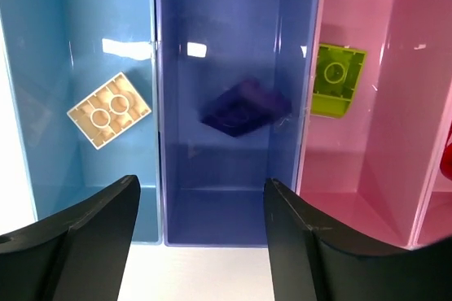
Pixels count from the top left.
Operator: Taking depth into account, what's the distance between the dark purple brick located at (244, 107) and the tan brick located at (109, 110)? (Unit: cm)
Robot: 9.0 centimetres or so.
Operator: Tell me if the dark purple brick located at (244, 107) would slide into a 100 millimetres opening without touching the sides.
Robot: yes
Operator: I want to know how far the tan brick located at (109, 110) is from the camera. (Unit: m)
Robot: About 0.209 metres from the camera.
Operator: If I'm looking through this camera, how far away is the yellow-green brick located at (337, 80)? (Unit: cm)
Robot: Its depth is about 20.2 centimetres.
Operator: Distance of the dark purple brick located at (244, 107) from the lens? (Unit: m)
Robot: Looks like 0.221 metres.
